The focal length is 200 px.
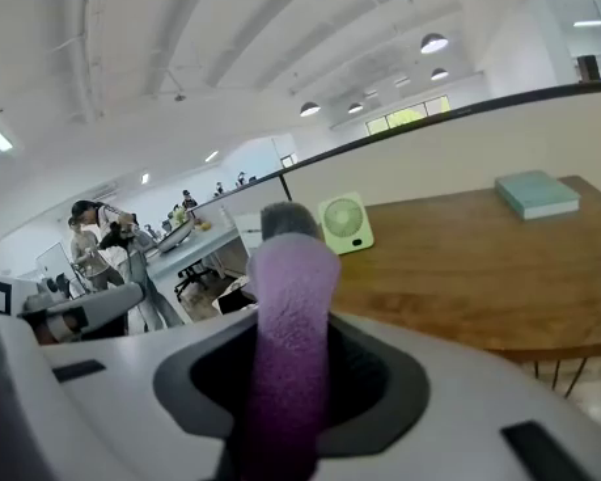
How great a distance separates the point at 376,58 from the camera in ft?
11.53

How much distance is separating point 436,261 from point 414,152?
17.65 inches

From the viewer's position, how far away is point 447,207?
53.9 centimetres

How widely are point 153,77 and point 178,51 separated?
2.289ft

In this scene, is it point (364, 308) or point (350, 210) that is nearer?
point (364, 308)

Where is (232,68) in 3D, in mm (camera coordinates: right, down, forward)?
(-1436, -3530, 3071)

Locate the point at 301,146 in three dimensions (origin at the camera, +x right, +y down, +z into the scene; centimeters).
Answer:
(4.5, -275.1, 536.0)

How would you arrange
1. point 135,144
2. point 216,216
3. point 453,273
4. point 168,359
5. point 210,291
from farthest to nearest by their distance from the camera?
point 135,144
point 210,291
point 216,216
point 453,273
point 168,359

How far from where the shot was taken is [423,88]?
12.840 ft

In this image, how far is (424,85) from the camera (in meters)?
3.85

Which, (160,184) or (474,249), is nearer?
(474,249)

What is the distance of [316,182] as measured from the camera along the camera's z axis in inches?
37.49

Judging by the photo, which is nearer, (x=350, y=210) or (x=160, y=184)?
(x=350, y=210)

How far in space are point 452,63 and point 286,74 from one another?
14.370 ft

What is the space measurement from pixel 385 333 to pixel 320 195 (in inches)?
37.01

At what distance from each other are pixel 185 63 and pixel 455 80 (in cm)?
634.2

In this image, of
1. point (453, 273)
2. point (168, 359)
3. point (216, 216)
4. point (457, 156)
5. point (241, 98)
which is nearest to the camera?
point (168, 359)

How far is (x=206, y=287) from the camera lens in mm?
2421

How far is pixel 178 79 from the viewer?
2.68 metres

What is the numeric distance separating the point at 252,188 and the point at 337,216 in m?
0.89

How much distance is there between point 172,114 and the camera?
3.21 metres

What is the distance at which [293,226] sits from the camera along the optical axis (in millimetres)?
121

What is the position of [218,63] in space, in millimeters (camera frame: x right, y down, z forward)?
(-1628, -3391, 2763)
